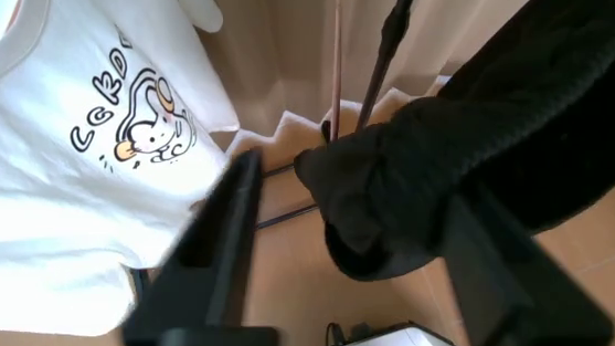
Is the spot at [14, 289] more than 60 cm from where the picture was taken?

No.

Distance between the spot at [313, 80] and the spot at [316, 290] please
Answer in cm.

65.2 cm.

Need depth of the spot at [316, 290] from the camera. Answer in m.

1.142 m.

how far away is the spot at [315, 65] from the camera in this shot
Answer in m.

0.977 m.

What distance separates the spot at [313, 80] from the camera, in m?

1.052 m.

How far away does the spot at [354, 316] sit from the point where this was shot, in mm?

1111 mm.

